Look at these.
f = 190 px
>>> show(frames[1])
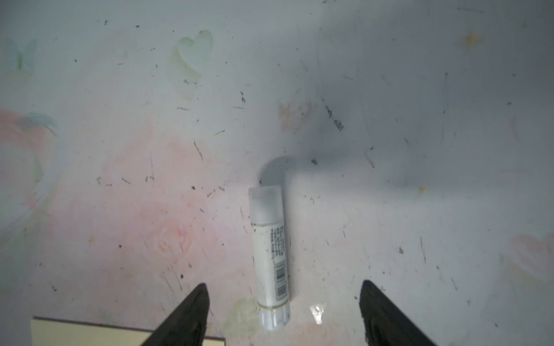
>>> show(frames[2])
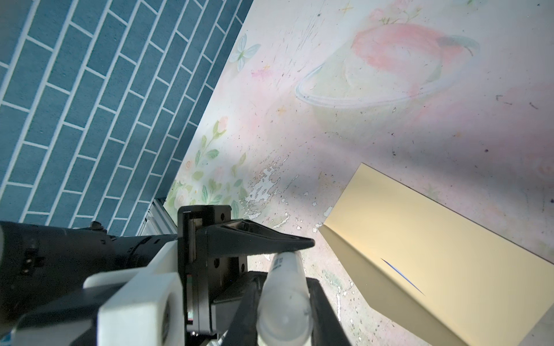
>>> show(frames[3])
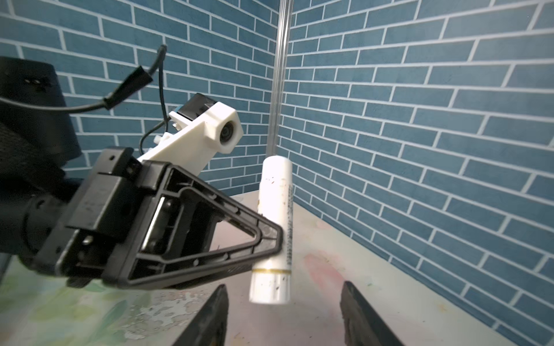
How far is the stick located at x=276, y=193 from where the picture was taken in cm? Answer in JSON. {"answer_cm": 13.3}
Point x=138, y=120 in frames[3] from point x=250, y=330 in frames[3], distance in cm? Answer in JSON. {"answer_cm": 56.3}
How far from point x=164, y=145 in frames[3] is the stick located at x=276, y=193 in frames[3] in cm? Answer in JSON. {"answer_cm": 8.9}
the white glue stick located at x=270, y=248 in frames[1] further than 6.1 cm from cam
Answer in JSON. {"answer": true}
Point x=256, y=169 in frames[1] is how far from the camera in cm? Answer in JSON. {"answer_cm": 16.4}
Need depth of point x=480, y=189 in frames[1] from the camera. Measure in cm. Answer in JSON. {"answer_cm": 13.8}
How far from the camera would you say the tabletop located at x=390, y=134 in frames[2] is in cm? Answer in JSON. {"answer_cm": 29.2}
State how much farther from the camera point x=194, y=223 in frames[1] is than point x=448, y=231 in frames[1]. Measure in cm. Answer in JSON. {"answer_cm": 3.2}
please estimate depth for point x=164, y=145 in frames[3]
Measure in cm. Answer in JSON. {"answer_cm": 14.3}
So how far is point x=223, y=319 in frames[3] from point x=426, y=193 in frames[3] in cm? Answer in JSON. {"answer_cm": 53.7}
